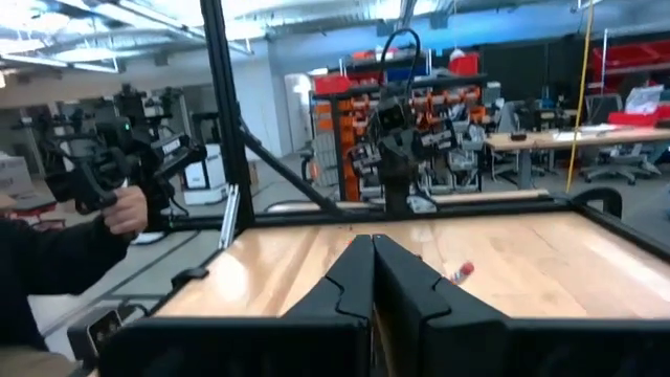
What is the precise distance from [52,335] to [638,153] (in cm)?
443.8

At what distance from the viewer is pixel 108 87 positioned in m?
4.121

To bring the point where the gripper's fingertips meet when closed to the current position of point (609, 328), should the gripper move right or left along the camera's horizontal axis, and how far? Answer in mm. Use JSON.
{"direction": "right", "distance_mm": 17}

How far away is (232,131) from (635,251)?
0.722 m

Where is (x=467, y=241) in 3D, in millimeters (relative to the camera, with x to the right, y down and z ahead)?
(226, 90, 584)

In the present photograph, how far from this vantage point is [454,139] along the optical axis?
0.576 metres

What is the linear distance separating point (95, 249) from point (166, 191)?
9.98 inches

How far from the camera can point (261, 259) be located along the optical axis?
0.608 meters

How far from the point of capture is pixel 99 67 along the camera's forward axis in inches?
160.86

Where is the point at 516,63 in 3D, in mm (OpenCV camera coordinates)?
(1836, -1286, 3427)

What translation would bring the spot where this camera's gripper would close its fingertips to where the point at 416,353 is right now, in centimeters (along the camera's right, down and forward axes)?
(0.4, 1.1, -4.8)

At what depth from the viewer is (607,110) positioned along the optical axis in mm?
2514

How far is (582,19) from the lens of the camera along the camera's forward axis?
3.620m

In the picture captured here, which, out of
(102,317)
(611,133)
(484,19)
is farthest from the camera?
(484,19)

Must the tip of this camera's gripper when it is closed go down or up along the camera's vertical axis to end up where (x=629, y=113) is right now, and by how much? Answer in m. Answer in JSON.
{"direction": "up", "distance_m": 0.474}

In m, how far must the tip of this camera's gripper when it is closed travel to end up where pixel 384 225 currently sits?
0.599

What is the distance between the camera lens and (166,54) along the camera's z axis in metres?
4.148

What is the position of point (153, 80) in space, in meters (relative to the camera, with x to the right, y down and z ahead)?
(-2.261, -1.348, 4.146)

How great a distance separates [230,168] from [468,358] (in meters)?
0.733

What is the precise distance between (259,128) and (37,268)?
403.0 centimetres

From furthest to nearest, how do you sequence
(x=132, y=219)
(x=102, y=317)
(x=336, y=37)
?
(x=336, y=37) > (x=132, y=219) > (x=102, y=317)

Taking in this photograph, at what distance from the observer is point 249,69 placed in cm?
434.9

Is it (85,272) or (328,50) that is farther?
(328,50)

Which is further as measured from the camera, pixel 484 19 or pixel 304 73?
pixel 304 73

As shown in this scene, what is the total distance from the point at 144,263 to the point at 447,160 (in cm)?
231.8

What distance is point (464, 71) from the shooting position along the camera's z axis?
194.8cm
